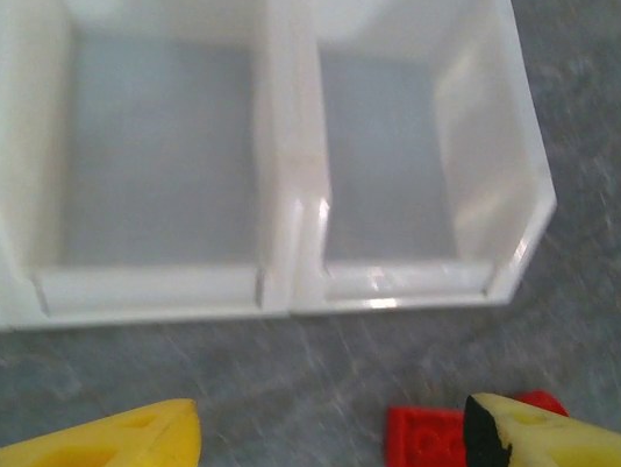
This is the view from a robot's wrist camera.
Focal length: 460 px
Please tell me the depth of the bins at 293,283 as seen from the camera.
About 8.2 in.
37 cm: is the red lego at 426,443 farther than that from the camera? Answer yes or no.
No.
